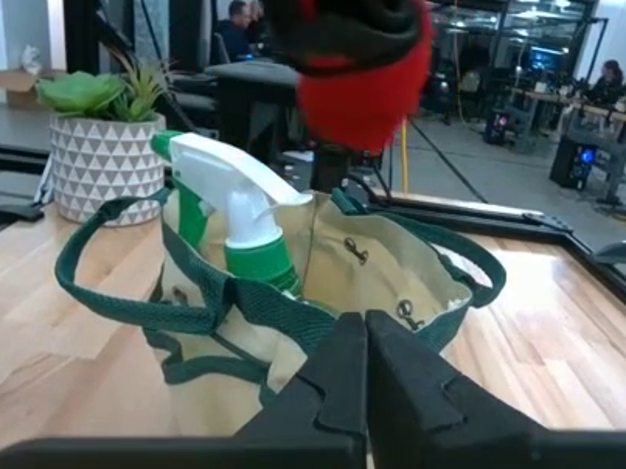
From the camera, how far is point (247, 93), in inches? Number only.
46.7

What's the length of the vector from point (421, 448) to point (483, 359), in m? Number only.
0.405

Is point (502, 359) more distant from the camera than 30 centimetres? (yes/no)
yes

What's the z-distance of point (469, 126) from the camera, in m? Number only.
6.148

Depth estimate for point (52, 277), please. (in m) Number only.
0.476

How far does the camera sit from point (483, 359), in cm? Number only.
43.6

